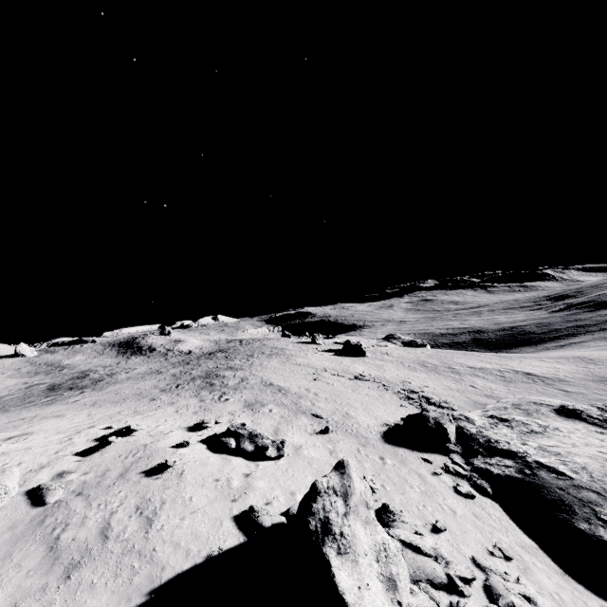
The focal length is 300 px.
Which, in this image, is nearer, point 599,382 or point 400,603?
point 400,603

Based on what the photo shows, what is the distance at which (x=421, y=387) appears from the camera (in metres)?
35.8

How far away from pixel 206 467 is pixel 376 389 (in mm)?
23748

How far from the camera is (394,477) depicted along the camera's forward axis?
15039 mm

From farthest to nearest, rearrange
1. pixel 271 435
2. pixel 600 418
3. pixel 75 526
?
pixel 600 418 > pixel 271 435 > pixel 75 526

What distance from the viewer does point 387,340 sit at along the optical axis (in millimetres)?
79562

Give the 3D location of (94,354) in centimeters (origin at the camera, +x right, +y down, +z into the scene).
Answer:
(-4806, 1166, 6975)

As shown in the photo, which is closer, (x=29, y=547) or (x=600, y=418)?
(x=29, y=547)

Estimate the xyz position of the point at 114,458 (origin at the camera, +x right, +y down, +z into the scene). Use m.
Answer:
(-7.76, 6.36, 12.45)

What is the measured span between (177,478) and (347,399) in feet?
59.8

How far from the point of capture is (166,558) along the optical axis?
819 cm

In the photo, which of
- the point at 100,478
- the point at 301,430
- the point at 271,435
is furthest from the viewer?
the point at 301,430

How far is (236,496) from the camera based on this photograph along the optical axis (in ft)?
35.8

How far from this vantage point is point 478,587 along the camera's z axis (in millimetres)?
9484

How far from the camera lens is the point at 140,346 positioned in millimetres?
73062

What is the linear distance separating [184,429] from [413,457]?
13197 mm

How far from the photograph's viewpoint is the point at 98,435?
14586 mm

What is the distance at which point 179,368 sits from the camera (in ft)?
144

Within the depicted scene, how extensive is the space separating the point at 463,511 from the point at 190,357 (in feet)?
177

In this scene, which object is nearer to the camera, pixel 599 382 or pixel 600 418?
pixel 600 418

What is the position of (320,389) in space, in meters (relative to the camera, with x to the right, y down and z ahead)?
(1.62, 8.37, 29.59)

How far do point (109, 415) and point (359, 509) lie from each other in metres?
17.7

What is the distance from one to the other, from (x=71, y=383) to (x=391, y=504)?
46186 mm
